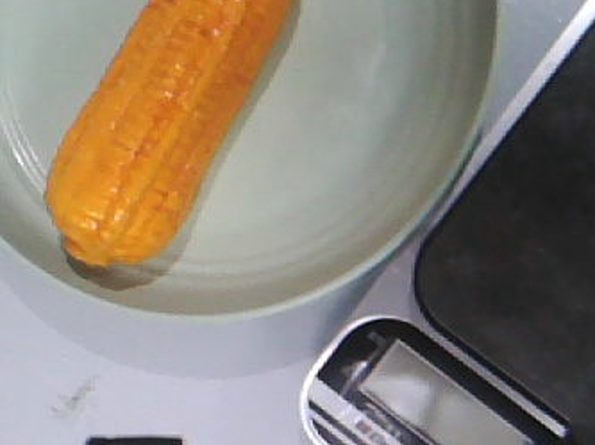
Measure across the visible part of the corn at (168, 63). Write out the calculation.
Real size ≈ 4.1 cm
Opposite edges: (125, 41), (244, 103)
Size in pixels = sqrt((244 - 125)^2 + (103 - 41)^2) = 134 px
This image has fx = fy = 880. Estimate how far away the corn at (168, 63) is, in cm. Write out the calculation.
Distance from the camera = focal length * real size / size in pixels = 880 * 4.1 / 134 = 26.9 cm
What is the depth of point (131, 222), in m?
0.277
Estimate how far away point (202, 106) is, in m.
0.276
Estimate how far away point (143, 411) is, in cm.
31.7
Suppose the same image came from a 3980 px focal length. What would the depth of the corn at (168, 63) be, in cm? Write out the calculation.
Distance from the camera = focal length * real size / size in pixels = 3980 * 4.1 / 134 = 121.8 cm
